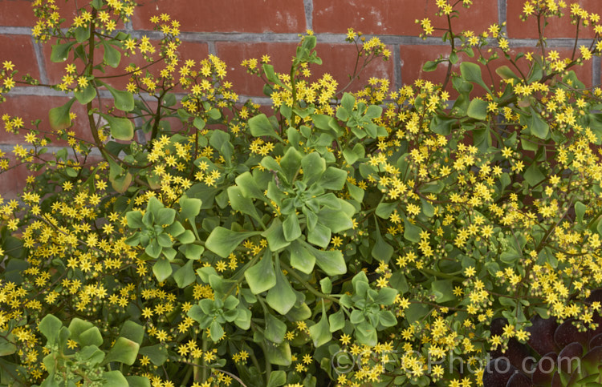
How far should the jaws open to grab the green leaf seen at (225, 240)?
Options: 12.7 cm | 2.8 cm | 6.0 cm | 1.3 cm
2.8 cm
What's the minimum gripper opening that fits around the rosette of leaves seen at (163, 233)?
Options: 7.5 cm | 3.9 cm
7.5 cm
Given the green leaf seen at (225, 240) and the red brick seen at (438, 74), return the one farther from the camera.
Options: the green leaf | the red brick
the red brick
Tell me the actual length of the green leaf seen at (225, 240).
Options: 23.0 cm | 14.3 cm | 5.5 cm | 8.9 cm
5.5 cm
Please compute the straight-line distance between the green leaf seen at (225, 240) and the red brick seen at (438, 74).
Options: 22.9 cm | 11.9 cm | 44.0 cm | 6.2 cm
44.0 cm
